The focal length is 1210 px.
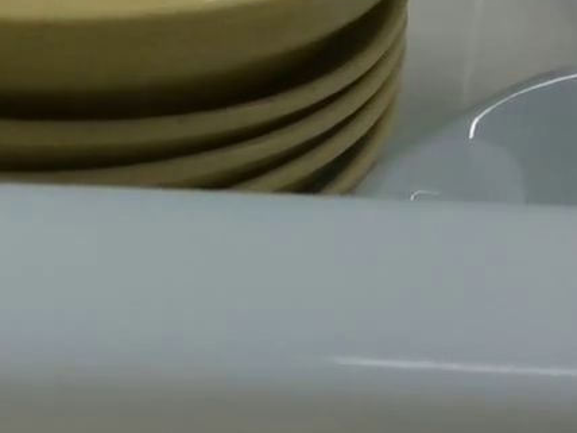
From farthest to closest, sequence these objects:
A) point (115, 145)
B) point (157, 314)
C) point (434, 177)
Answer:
point (434, 177), point (115, 145), point (157, 314)

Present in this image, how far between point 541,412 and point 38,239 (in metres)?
0.046

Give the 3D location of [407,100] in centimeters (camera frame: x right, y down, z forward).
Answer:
(4.2, -4.2, 45.8)

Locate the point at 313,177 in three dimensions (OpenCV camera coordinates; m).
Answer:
(0.004, -0.007, 0.227)

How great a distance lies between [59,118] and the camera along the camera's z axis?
18.2cm

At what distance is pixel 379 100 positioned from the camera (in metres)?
0.244

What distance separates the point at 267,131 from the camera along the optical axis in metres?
0.209

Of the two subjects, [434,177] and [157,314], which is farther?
[434,177]

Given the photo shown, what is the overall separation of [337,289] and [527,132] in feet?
0.575

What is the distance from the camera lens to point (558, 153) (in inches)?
10.97

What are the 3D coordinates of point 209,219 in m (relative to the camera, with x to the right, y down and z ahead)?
(-0.007, 0.000, 0.115)

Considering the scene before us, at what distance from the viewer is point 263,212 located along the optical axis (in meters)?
0.117

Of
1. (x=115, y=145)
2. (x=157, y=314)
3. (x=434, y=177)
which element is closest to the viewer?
(x=157, y=314)

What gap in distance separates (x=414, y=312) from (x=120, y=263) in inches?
1.03

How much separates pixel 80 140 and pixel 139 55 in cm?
1.5

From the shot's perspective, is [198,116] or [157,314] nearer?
[157,314]

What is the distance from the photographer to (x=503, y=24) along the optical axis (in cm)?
51.2

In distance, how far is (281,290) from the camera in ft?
0.360

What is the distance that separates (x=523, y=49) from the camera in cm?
49.5

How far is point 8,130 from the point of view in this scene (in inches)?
6.84

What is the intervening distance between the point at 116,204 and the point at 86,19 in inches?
2.53

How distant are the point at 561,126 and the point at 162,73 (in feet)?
0.401
